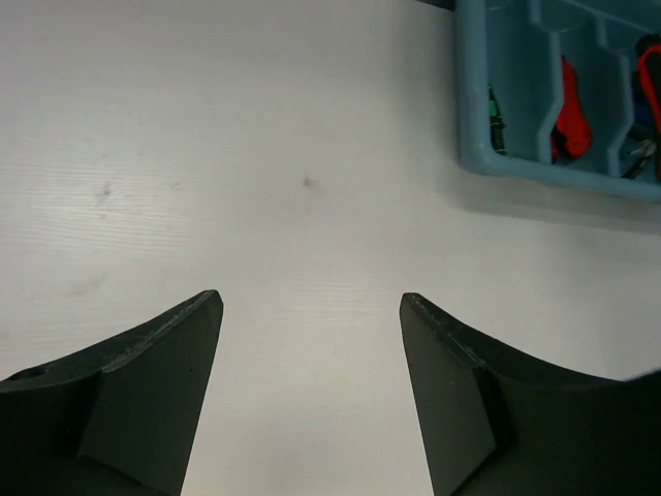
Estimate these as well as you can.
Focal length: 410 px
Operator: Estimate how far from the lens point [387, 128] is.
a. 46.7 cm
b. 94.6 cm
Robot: a
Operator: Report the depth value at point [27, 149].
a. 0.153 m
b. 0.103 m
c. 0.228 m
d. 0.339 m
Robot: d
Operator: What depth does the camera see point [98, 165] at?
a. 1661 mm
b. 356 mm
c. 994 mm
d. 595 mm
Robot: b
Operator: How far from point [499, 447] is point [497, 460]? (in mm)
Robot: 4 mm.
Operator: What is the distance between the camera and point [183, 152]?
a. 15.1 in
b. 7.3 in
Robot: a
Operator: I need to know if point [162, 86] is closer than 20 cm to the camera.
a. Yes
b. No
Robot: b
